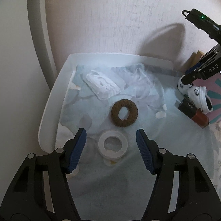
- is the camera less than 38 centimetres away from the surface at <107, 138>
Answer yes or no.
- Yes
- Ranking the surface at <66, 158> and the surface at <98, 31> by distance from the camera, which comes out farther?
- The surface at <98, 31>
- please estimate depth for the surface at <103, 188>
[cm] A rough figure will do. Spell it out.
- Thirteen centimetres
